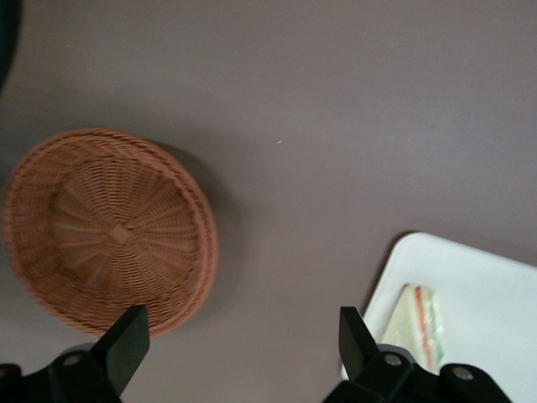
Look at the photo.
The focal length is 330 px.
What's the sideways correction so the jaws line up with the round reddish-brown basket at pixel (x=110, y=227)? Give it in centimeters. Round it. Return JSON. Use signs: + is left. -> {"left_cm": 21}
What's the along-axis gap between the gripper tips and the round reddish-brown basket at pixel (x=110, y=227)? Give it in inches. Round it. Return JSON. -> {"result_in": 12}
